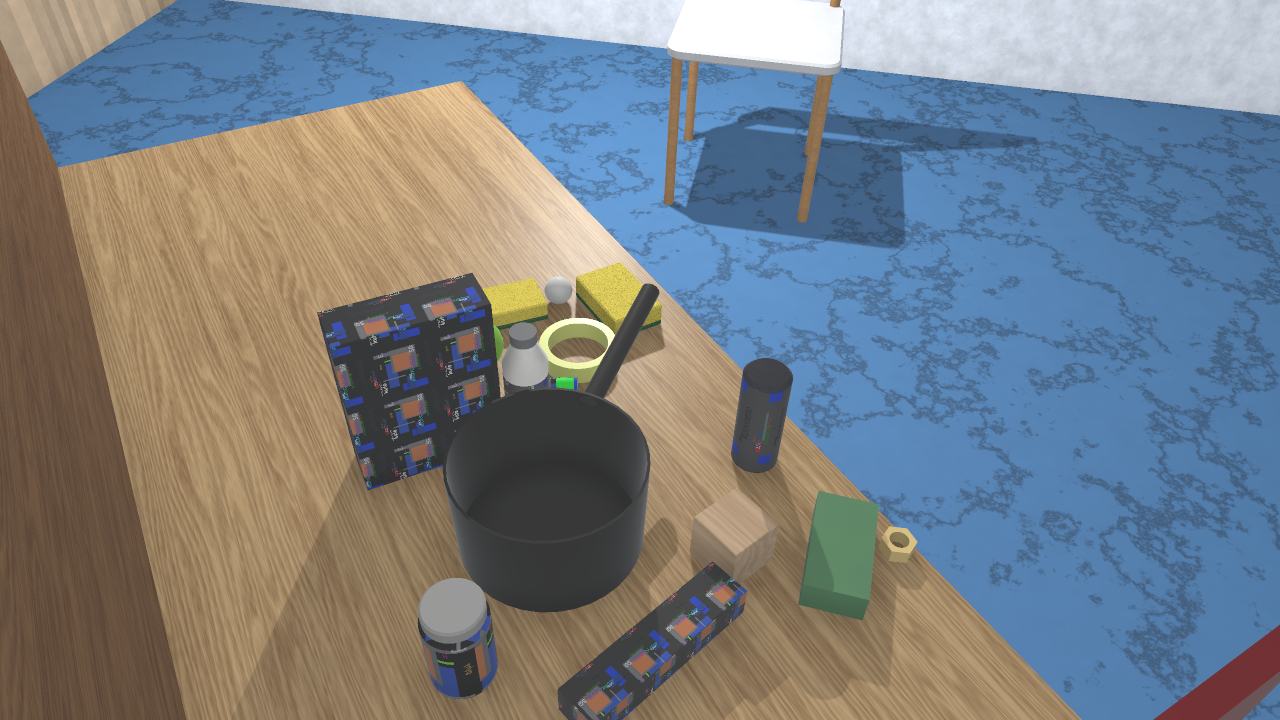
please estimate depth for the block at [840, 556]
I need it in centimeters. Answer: 90.3 cm
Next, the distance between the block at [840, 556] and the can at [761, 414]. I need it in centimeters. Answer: 16.5 cm
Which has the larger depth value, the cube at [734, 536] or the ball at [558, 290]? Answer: the ball
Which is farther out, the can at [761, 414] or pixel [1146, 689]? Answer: pixel [1146, 689]
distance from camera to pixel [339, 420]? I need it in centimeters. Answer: 106.8 cm
